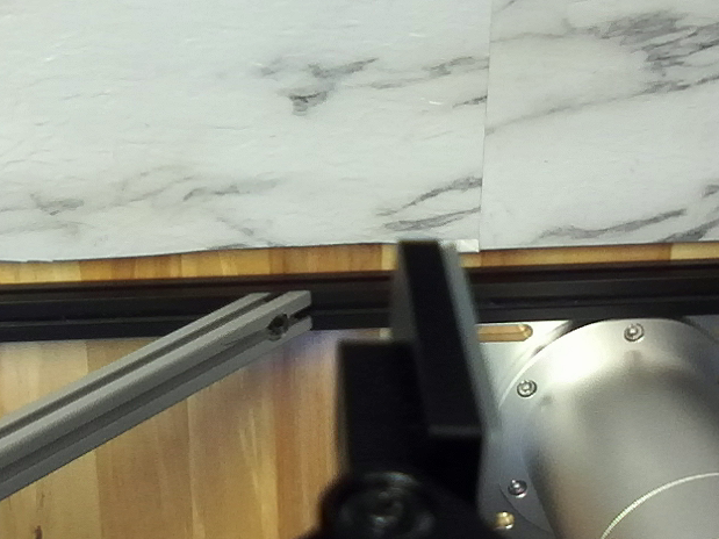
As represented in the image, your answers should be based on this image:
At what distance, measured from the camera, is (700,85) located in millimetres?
534

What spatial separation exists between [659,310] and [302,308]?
0.164 metres

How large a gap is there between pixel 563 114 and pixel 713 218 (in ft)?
0.294

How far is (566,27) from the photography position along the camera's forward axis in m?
0.515

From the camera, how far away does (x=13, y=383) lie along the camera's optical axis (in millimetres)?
556

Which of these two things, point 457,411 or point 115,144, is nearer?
point 457,411

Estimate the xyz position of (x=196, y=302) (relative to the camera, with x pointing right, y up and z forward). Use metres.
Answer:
(-0.072, -0.015, 0.538)

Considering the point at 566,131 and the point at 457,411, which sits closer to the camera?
the point at 457,411

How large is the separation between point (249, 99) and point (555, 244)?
15.4 centimetres

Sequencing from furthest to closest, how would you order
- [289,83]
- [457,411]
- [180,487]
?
[180,487] → [289,83] → [457,411]

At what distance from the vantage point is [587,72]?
1.721 ft

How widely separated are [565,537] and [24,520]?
25.8 cm

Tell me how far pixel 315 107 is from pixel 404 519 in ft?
1.390

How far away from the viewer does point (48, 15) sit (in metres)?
0.485

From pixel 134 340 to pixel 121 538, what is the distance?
0.369 feet

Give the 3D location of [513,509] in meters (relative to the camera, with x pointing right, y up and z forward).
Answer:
(0.074, -0.116, 0.597)

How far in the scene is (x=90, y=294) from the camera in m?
0.536

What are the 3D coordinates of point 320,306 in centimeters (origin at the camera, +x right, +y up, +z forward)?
(-1.8, -1.6, 54.5)

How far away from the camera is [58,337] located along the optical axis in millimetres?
540

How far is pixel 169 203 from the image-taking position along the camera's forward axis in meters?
0.525

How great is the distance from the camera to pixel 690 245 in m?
0.567

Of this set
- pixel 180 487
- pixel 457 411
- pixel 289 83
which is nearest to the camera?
pixel 457 411

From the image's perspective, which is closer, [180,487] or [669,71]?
[669,71]
